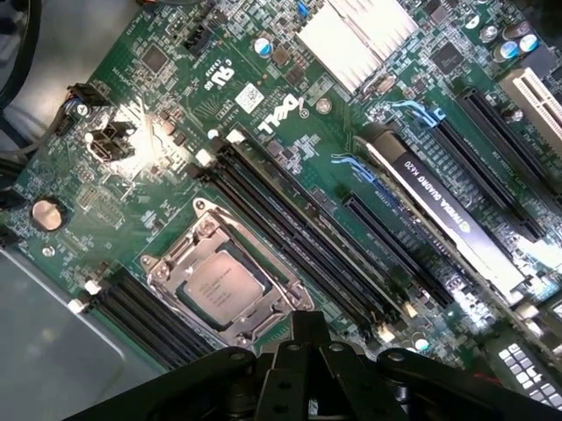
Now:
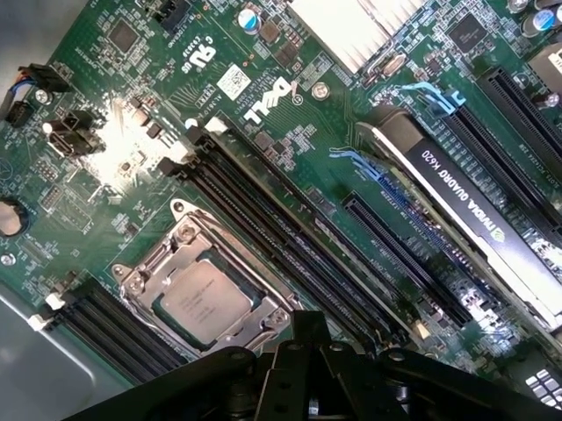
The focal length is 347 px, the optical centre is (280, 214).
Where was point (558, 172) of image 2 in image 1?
[524, 175]
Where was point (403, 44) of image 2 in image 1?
[394, 67]
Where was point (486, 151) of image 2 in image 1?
[464, 157]
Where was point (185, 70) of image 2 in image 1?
[208, 88]
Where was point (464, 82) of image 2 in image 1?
[446, 99]
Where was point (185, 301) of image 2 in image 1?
[205, 287]
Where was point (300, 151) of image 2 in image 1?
[306, 157]
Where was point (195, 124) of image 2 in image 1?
[216, 134]
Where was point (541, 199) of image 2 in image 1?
[510, 198]
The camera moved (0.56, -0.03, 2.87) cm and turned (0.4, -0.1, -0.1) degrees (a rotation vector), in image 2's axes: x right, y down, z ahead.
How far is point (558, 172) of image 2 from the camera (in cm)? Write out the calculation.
In image 1: (524, 175)
Lens distortion: small
With the camera's turn undone = (524, 175) rotated by (-0.4, 0.1, 0.1) degrees = (525, 178)
Disparity in x = 525 - 558 = -33 px
Pixels from centre = 525 - 280 = 245 px
Depth = (focal length · move right - pixels from centre · move ahead) / disparity = (347 · 0.56 - 245 · 2.87) / (-33) = (194.32 - 703.15) / (-33) = -508.83 / (-33) = 15.4 cm
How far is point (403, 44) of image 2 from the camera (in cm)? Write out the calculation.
In image 1: (394, 67)
Lens distortion: small
With the camera's turn undone = (394, 67) rotated by (-0.4, 0.1, 0.1) degrees = (395, 70)
Disparity in y = 70 - 44 = 26 px
Pixels from centre = 70 - 214 = -144 px
Depth = (focal length · move down - pixels from centre · move ahead) / disparity = (347 · (-0.03) - (-144) · 2.87) / 26 = (-10.41 - (-413.28)) / 26 = 402.87 / 26 = 15.5 cm
